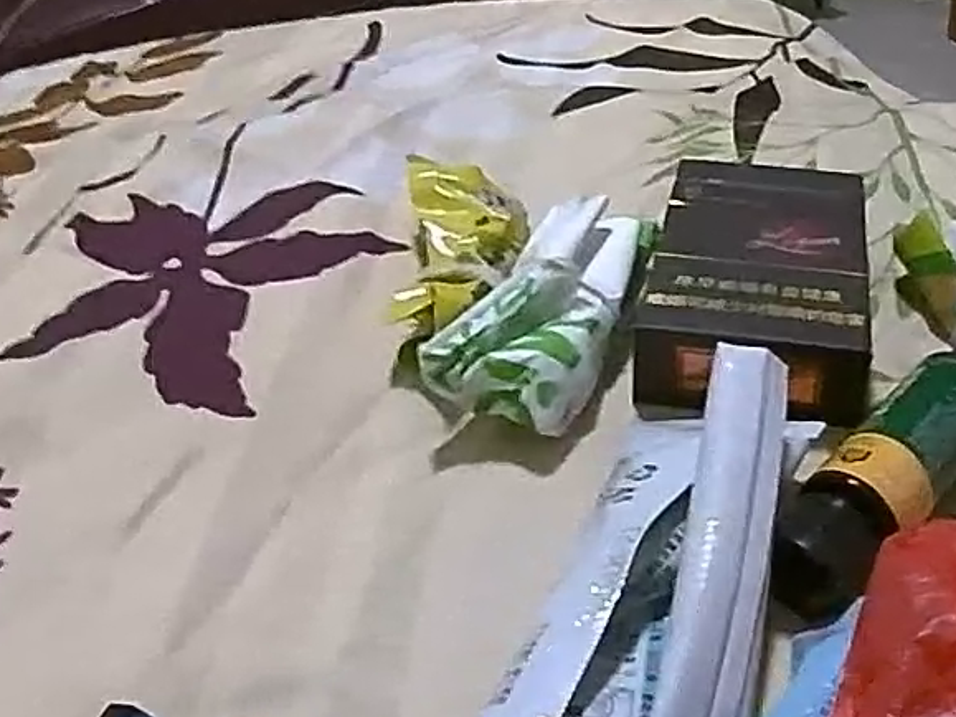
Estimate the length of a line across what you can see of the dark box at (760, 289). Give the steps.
Real size ≈ 5.4 cm
Endpoints: (645, 278), (870, 300)
Size in the image = √((870 - 645)² + (300 - 278)²) = 226 px
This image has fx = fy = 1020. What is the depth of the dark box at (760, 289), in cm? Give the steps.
Distance from the camera = focal length × real size / size in the image = 1020 × 5.4 / 226 = 24.4 cm
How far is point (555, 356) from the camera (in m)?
0.226
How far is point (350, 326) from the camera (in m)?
0.269
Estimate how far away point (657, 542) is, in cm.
17.3
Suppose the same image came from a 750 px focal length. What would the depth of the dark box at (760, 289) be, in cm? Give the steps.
Distance from the camera = focal length × real size / size in the image = 750 × 5.4 / 226 = 17.9 cm
